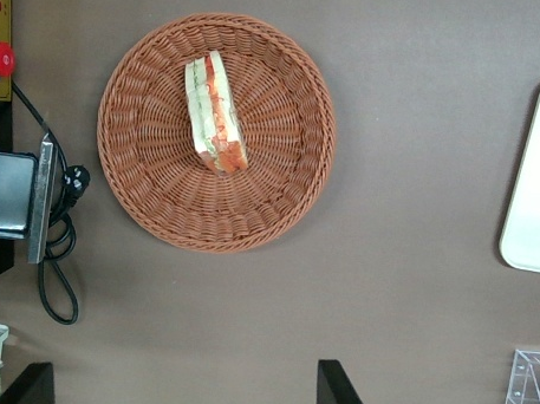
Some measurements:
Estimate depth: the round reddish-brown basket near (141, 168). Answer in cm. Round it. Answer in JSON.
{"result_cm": 60}
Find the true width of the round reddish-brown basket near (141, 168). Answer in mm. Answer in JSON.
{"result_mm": 288}
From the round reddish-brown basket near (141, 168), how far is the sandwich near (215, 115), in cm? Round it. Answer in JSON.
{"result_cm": 15}
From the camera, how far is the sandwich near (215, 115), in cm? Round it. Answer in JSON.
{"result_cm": 50}
